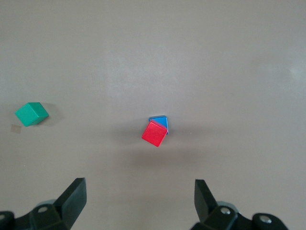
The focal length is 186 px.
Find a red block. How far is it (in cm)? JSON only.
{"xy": [155, 134], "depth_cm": 46.2}
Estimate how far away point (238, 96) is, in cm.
54.9
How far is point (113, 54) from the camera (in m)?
0.53
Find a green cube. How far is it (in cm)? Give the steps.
Position in the image: (32, 113)
Opposite edges: (25, 105), (38, 123)
Span in the image = sqrt((38 - 25)^2 + (123 - 105)^2) = 22 px
Physical span: about 6.0 cm
Depth = focal length * physical span / span in the image = 186 * 6.0 / 22 = 50.7 cm
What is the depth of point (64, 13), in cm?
52.2
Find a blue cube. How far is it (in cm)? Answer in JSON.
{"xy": [160, 121], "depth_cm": 50.6}
